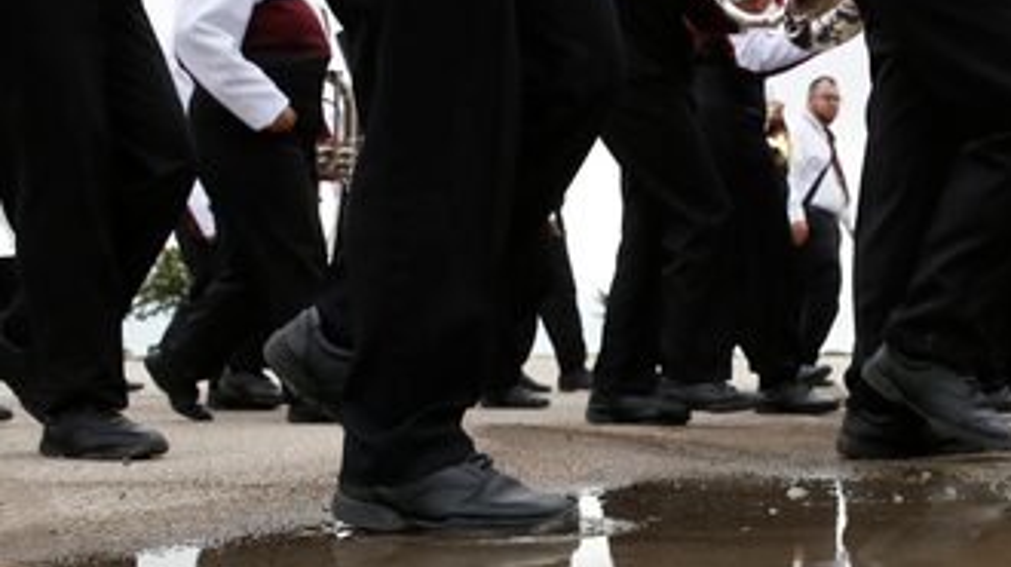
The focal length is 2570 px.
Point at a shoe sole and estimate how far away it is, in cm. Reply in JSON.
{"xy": [439, 528], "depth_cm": 344.4}
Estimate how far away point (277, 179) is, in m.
5.968
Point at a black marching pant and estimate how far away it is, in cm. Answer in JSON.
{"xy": [948, 111], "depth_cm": 441.4}
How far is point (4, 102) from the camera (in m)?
4.273
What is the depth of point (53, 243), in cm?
432.1
